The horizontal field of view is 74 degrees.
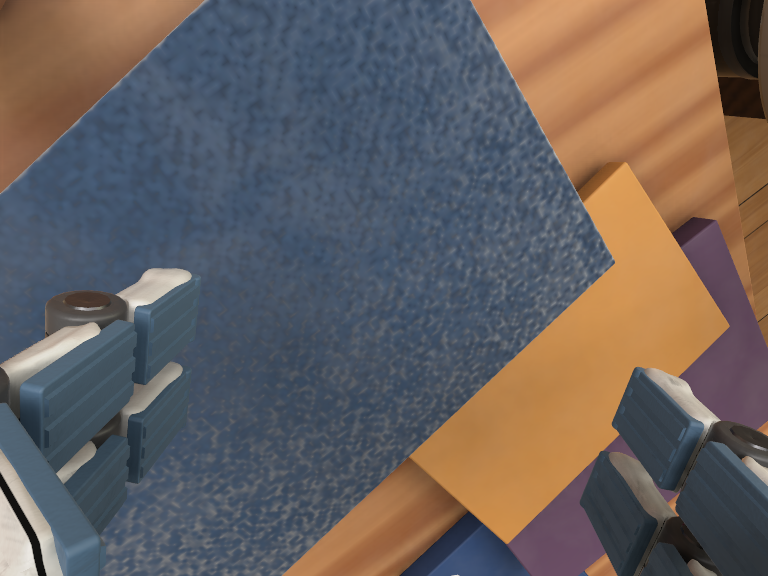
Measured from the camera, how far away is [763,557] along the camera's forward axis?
0.090 metres

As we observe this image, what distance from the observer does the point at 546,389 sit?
392 mm

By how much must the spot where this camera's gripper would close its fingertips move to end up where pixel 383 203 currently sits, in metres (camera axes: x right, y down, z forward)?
(-0.006, -0.070, 0.094)

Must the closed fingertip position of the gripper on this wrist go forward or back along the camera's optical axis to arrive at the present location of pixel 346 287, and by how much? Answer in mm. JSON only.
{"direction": "forward", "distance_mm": 104}

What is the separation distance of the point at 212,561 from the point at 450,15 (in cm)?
30.4

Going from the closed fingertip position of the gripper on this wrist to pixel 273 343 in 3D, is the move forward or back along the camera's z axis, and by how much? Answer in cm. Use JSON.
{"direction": "forward", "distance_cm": 10.1}

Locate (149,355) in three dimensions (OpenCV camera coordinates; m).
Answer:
(-0.053, 0.015, 0.114)

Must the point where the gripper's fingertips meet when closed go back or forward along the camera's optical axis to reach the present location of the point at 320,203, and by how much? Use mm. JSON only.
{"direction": "forward", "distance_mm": 83}

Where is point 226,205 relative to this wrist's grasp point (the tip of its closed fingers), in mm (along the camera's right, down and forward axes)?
(-72, -66, 69)

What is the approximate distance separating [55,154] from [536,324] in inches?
9.89

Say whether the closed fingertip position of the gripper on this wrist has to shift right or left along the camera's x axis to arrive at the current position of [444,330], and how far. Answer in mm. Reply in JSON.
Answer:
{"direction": "right", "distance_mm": 28}

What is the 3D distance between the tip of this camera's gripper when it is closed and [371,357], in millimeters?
125

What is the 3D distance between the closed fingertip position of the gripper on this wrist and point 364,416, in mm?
145

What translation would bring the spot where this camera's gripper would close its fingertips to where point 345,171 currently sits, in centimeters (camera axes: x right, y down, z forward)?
(-2.3, -8.3, 8.2)

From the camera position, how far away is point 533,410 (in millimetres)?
394

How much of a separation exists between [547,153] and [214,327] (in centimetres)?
18.5

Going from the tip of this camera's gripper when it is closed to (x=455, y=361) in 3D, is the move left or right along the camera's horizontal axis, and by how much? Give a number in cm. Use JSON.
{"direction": "right", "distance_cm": 3.6}

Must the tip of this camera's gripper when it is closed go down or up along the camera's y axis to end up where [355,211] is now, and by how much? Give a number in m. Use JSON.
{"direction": "up", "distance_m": 0.066}

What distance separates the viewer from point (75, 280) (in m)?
0.206

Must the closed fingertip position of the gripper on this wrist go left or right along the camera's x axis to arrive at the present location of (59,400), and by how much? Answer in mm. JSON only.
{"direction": "left", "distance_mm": 58}
